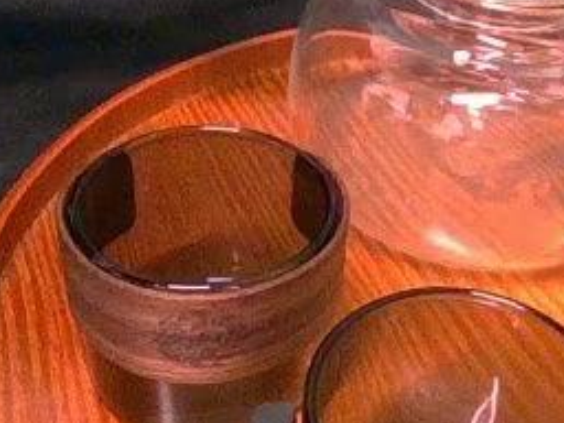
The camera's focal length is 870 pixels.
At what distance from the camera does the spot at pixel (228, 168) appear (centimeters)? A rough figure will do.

26 centimeters

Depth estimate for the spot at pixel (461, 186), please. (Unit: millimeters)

258 millimeters

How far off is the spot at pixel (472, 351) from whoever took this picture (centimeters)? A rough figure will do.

20 centimeters

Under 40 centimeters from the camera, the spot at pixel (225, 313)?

yes

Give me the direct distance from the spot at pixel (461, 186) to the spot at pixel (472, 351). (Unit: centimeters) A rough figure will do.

7 centimeters

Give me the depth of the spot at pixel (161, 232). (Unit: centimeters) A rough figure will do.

26 centimeters

